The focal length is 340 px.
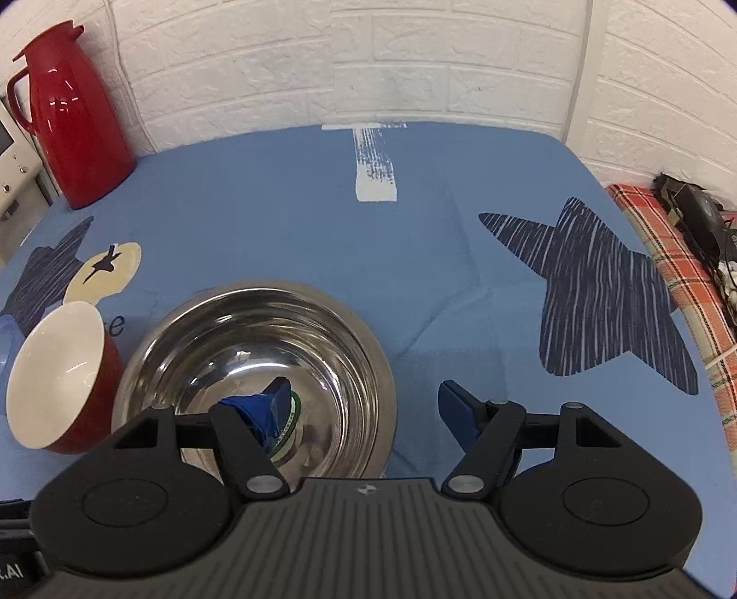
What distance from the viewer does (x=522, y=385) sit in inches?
7.58

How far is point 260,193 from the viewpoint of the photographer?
1.105 ft

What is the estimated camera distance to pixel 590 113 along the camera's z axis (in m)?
0.393

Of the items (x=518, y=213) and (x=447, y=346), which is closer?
(x=447, y=346)

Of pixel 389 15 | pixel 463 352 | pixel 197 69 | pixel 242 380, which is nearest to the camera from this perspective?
pixel 242 380

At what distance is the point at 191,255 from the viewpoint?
0.282 metres

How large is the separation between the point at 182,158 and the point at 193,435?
48.1cm

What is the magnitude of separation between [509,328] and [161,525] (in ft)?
0.730

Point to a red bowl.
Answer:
[60, 378]

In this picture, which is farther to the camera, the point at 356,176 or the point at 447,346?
the point at 356,176

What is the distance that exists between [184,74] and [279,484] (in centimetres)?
54.1

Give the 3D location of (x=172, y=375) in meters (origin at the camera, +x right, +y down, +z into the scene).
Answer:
(-0.112, 0.043, 0.171)

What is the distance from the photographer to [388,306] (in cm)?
23.6

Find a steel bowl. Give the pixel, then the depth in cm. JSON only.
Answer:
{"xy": [258, 350], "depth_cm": 19.1}

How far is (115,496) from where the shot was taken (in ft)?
0.137

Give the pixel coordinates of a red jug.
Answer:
(69, 115)

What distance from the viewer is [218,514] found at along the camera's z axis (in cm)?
4.5

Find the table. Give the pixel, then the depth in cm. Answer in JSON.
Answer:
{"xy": [461, 221], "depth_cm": 29.2}

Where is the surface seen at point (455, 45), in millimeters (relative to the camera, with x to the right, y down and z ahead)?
(115, -336, 351)

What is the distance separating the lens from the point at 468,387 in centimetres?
19.5

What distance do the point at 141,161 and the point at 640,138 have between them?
0.854 m
